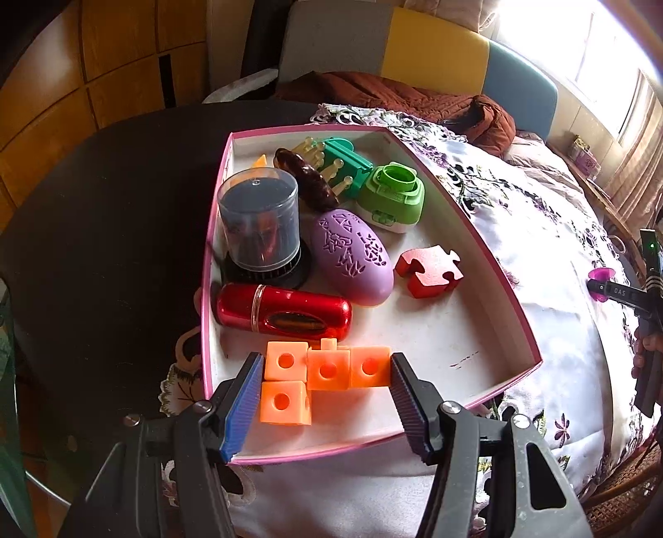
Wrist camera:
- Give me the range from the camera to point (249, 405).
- 8.9 centimetres
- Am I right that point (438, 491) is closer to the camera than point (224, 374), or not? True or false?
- True
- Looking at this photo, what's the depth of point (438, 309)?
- 16.2 centimetres
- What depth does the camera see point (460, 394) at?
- 13.0 centimetres
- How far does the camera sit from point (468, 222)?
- 17.3 centimetres
